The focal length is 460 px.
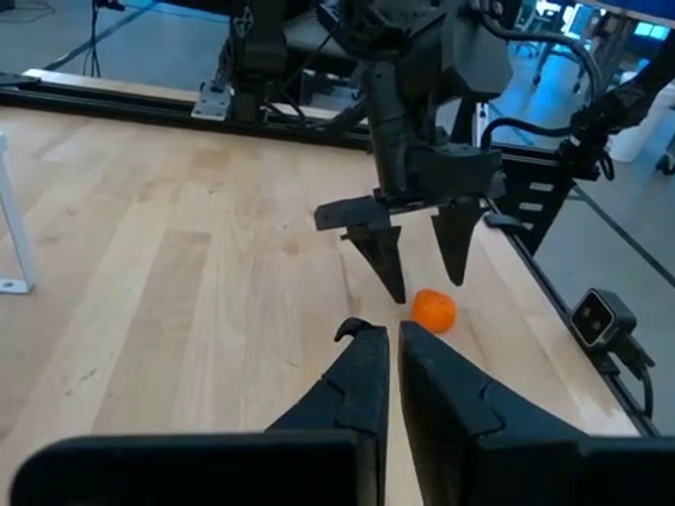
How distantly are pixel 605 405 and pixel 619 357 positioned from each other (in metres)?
0.050

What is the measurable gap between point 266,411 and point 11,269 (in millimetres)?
267

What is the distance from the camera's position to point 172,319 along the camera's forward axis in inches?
15.23

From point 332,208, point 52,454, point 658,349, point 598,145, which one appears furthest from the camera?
point 658,349

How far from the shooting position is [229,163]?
0.640 m

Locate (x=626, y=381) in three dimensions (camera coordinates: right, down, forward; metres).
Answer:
(0.271, 0.120, 0.415)

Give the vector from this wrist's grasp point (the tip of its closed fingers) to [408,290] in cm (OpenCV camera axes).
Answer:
(6.2, 1.9, 36.6)

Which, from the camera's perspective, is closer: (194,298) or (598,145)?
(194,298)

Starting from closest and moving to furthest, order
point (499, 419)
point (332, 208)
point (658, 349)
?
point (499, 419), point (332, 208), point (658, 349)

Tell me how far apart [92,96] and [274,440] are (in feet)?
2.690

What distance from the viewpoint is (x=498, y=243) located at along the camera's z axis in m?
0.583

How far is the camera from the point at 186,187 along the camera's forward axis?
1.859ft

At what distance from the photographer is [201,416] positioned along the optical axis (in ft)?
1.043

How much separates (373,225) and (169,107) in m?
0.518

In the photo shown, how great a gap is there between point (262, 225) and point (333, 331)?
0.177 meters

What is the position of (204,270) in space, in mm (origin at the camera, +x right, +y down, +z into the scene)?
(-129, 17, 447)

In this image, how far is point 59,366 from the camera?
332mm

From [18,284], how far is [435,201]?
0.358 metres

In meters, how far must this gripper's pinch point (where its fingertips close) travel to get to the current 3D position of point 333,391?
0.040

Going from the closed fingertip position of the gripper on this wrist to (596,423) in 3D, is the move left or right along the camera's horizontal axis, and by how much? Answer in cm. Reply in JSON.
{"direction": "right", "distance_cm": 20.1}

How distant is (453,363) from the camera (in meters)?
0.081

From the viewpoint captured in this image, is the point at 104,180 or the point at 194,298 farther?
the point at 104,180

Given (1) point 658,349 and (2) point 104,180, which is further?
(1) point 658,349

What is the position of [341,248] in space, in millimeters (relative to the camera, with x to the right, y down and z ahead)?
(4, -5, 515)

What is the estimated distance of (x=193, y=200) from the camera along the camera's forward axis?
548 mm

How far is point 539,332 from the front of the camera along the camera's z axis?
45.1 centimetres

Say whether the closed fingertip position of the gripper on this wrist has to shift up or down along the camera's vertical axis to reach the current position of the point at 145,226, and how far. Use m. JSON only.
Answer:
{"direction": "up", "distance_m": 0.048}
